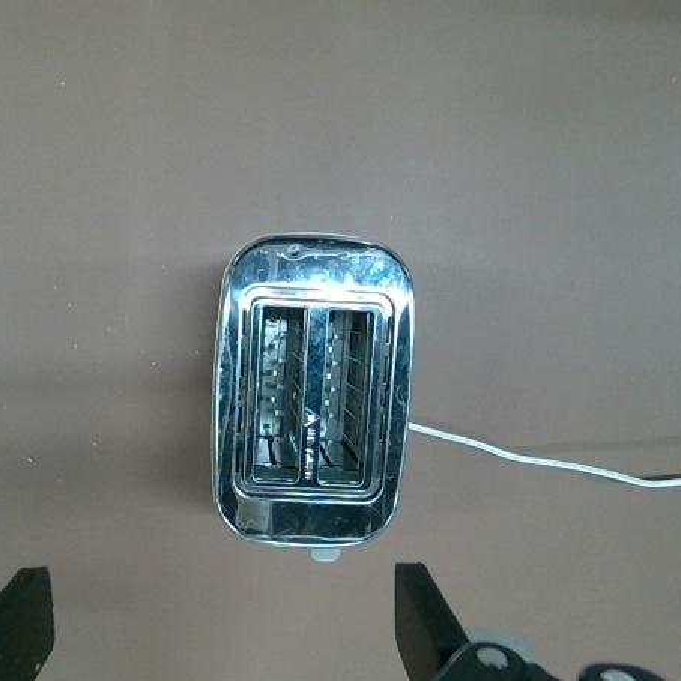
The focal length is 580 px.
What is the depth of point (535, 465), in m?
0.64
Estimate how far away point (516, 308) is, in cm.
62.6
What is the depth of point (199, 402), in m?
0.63
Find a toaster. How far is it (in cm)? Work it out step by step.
Pixel: (317, 394)
Endpoints: (303, 545), (320, 235)
Span in the image = √((320 - 303)² + (545 - 235)²) = 310 px
Real span ≈ 25.0 cm
Depth = focal length × real span / span in the image = 580 × 25.0 / 310 = 46.8 cm
